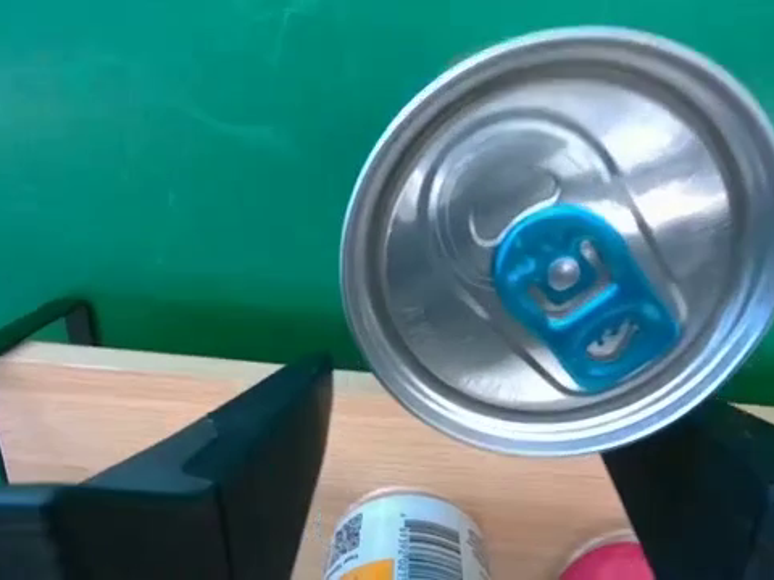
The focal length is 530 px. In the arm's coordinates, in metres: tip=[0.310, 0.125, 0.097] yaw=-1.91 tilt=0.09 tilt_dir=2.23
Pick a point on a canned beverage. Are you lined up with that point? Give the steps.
Canned beverage: at (570, 306)
Going straight down, the gripper lands at: (464, 228)
Error right in the image ≈ 0.012 m
Error up in the image ≈ 0.030 m, after correcting for the viewing angle (in raw pixels, the point is below the landing spot)
Image right, in the arm's axes = (cos(yaw), sin(yaw)) = (cos(-1.91), sin(-1.91)) = (-0.333, -0.943)
Image up, in the arm's axes = (-sin(yaw), cos(yaw)) = (0.943, -0.333)
Move = error right * image right + error up * image up = 0.012 * (-0.333, -0.943) + 0.030 * (0.943, -0.333) = (0.024, -0.021) m
New position = tip + move = (0.310, 0.125) + (0.024, -0.021) = (0.334, 0.104) m
Length of the move = sqrt(0.024^2 + (-0.021)^2) = 0.032 m
Lined up (within 0.02 m)? 0.032 >= 0.02, so no
